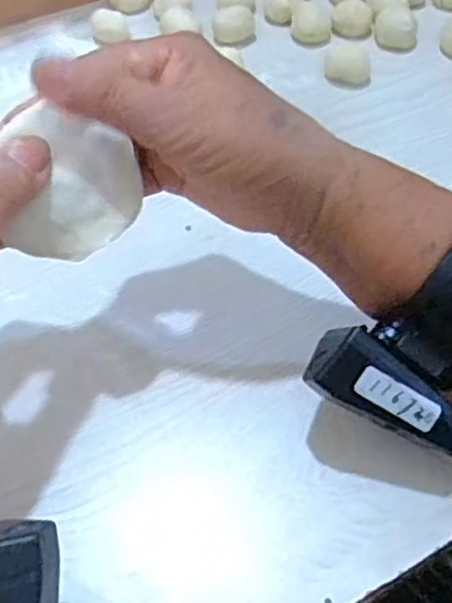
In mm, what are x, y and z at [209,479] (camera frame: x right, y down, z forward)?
(-8, 85, 324)

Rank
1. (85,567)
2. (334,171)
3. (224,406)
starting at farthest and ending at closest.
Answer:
(224,406)
(85,567)
(334,171)

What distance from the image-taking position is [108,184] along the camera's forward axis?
27.8 centimetres

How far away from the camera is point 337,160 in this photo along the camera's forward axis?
0.267 m

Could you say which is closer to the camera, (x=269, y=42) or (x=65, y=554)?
(x=65, y=554)

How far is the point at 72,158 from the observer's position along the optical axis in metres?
0.269

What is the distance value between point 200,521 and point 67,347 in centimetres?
11.5

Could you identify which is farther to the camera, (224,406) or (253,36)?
(253,36)

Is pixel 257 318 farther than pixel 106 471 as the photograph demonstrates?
Yes

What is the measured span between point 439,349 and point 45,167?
0.178m

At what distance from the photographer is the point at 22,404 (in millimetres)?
340

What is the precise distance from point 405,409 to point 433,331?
0.117 ft

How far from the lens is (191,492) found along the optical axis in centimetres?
32.1

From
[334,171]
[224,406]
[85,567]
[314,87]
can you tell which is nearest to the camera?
[334,171]

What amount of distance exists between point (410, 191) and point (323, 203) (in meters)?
0.038

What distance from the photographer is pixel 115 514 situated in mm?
314

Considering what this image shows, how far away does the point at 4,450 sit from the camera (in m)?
0.326

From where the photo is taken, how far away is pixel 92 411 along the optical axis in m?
0.340

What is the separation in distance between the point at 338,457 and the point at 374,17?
13.35 inches

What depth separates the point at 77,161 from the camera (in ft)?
0.886

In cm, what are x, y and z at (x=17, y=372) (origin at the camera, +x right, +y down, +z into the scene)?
(-10.8, 3.6, 34.8)

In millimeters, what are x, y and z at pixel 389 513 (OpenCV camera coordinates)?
(75, 97, 309)

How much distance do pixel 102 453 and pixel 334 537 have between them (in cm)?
11.6
